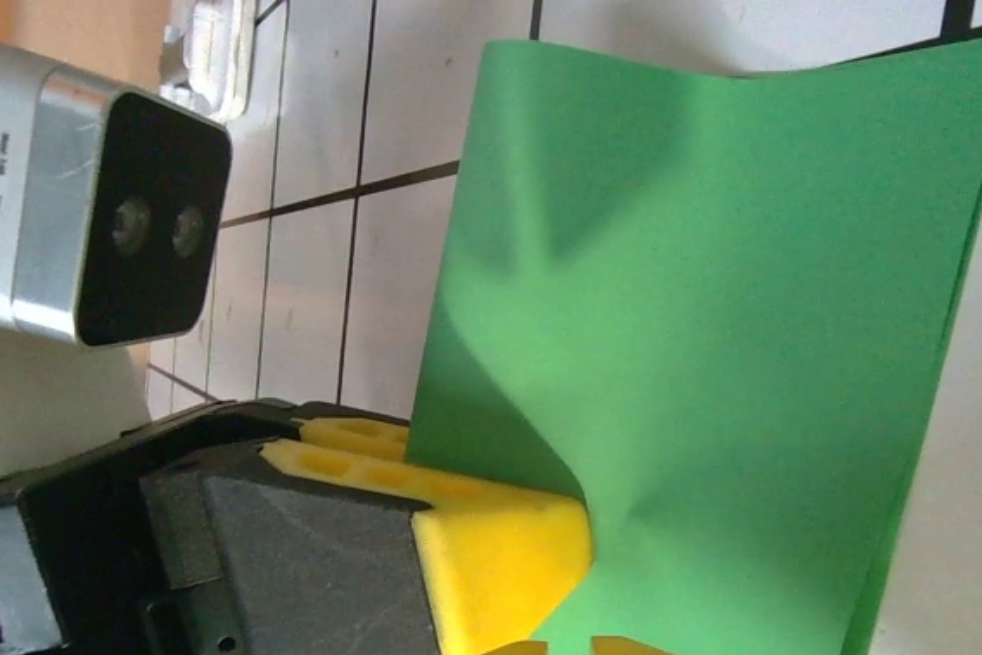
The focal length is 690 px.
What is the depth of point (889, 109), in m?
0.099
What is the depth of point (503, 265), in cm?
13.4
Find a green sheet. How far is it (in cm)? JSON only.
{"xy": [701, 284], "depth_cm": 12.2}
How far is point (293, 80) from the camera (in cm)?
30.4
